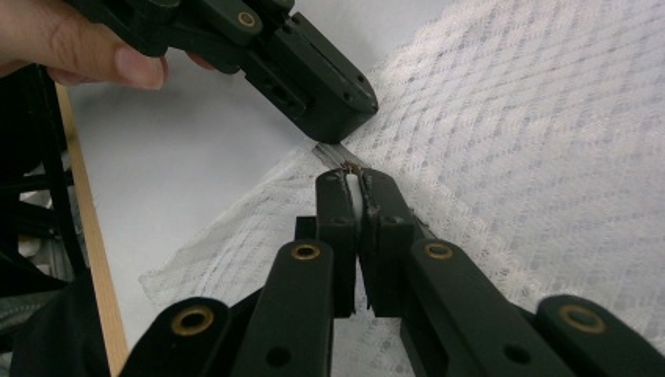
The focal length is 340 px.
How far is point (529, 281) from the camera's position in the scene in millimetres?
90

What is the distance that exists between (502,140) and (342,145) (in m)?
0.052

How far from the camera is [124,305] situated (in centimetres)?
14.7

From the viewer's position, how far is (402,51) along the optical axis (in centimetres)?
13.3

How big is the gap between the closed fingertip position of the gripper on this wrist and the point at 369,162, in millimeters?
17

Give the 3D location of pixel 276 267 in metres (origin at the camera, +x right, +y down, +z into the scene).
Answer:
(-0.011, 0.015, 0.065)

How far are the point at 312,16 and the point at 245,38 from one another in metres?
0.082

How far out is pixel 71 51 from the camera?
4.39 inches

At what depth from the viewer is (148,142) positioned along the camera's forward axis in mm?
179

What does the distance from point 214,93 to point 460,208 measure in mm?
131

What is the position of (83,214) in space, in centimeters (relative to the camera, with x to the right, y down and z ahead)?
(-13.6, 1.4, 18.6)

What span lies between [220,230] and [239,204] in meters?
0.012

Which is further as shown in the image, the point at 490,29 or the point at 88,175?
the point at 88,175

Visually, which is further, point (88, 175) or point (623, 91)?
point (88, 175)

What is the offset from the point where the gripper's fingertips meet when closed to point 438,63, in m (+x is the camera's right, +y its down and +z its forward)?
(0.030, -0.052, 0.011)

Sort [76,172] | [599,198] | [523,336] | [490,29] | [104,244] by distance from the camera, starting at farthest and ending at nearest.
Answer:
[76,172], [104,244], [490,29], [599,198], [523,336]

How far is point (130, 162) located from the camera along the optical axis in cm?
17.9

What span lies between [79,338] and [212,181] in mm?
119

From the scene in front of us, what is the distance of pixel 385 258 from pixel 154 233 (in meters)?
0.123

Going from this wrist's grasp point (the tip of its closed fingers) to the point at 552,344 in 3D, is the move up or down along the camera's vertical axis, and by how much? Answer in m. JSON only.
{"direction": "down", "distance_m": 0.018}

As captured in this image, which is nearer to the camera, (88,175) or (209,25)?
(209,25)

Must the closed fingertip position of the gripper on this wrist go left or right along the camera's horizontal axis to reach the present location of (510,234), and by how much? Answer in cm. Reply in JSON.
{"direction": "right", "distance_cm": 4.1}

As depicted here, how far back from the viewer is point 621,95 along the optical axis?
0.313 ft

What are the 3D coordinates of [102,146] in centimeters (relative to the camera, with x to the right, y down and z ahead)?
(-13.1, -2.4, 19.4)

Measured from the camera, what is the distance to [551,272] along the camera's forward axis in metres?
0.088

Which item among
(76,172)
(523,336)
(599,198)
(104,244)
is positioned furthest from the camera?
(76,172)

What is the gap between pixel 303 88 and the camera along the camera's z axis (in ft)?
0.351
